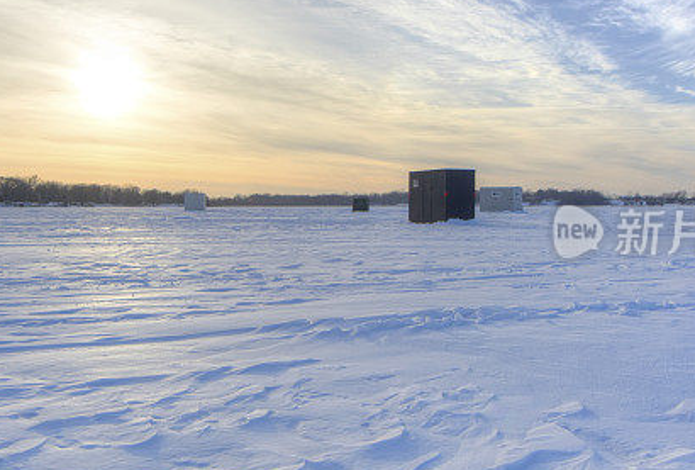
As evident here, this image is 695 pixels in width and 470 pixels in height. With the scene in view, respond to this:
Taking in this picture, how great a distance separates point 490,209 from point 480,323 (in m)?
34.9

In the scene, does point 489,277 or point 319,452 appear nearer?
point 319,452

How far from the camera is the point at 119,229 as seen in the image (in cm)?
2550

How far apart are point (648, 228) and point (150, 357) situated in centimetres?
2632

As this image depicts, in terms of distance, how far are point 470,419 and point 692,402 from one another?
1.46 metres

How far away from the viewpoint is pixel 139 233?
75.9 ft

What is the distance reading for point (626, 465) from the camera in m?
3.15

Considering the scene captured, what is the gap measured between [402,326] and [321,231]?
18.3 m

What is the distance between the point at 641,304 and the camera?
7.93 m

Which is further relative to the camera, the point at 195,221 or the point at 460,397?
the point at 195,221

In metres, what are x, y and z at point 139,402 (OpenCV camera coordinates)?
(-1.33, 1.07, 3.79)

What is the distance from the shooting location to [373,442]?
131 inches

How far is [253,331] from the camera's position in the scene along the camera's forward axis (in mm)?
5956

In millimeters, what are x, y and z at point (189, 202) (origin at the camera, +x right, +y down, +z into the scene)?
(-13985, -2770, 52614)

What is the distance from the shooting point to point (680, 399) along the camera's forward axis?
427cm

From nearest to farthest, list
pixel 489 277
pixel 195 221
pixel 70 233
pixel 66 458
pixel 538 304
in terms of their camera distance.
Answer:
pixel 66 458 → pixel 538 304 → pixel 489 277 → pixel 70 233 → pixel 195 221

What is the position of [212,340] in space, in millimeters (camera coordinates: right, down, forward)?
(-1256, 970, 5576)

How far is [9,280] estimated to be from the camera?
9.08 m

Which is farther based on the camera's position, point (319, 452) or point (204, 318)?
point (204, 318)

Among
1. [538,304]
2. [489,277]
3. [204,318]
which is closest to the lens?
[204,318]

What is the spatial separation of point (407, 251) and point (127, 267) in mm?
6746

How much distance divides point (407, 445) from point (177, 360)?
2.26 metres

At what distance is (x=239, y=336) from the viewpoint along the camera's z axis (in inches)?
226
